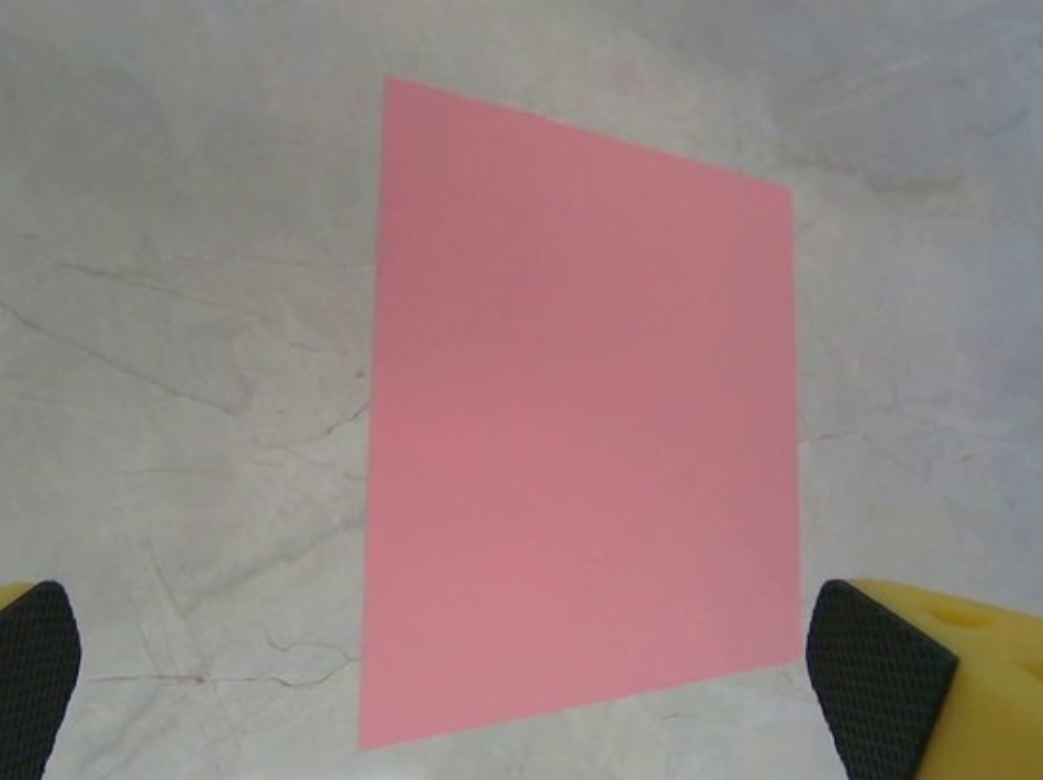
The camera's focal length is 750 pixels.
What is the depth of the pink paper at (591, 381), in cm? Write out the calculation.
True size ~ 19.6 cm
Endpoints: (579, 704), (601, 137)
Size in pixels = sqrt((601 - 579)**2 + (704 - 137)**2) = 567 px
Distance = focal length * true size / size in pixels = 750 * 19.6 / 567 = 25.9 cm
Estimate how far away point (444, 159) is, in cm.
23.8
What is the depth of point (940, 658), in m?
0.07
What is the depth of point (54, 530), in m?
0.17
